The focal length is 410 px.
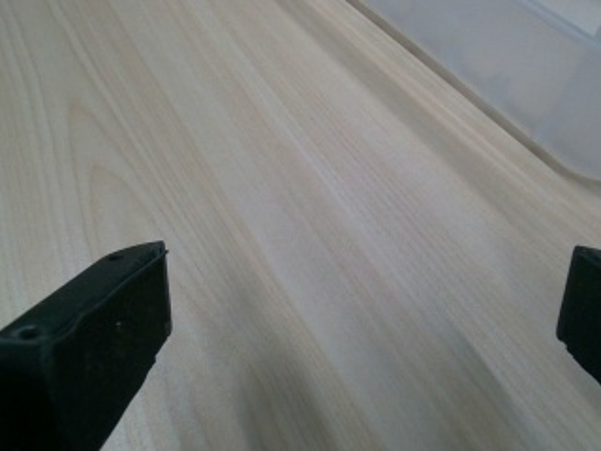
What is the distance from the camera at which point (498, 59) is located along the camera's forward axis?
0.139 meters

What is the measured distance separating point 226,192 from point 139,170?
0.037 m

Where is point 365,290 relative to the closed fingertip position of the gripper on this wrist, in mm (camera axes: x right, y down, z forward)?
(6, 14, 19)

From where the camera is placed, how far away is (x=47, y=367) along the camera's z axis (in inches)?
2.22

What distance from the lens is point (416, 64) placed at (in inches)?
7.16

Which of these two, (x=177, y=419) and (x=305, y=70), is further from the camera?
(x=305, y=70)

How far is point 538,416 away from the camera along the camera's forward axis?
0.108 metres

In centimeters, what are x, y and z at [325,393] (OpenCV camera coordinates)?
(0.7, 4.8, 11.6)

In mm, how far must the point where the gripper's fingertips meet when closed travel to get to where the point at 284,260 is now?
34

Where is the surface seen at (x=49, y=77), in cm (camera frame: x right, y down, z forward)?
(-11.6, -6.9, 19.5)

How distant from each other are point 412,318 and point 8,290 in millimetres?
133

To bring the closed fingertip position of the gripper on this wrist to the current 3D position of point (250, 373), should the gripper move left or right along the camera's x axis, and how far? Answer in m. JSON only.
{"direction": "left", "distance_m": 0.029}

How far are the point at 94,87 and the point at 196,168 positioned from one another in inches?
2.87

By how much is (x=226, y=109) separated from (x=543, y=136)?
0.411 ft

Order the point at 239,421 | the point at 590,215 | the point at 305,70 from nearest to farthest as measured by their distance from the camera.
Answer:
the point at 239,421 → the point at 590,215 → the point at 305,70

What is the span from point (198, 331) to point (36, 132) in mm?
119

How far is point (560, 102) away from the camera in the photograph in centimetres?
12.7

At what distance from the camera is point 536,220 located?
138 millimetres

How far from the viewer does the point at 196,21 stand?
0.210 m

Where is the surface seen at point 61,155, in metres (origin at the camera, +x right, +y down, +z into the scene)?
(-0.097, -0.029, 0.170)

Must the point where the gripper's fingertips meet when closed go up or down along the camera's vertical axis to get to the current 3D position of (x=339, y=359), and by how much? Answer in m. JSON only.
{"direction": "down", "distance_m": 0.033}

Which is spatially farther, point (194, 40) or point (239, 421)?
point (194, 40)

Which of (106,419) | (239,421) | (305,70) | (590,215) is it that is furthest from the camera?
(305,70)

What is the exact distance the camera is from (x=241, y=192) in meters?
0.153

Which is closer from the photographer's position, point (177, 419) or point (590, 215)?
point (177, 419)

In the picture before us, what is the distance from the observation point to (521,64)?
0.132m
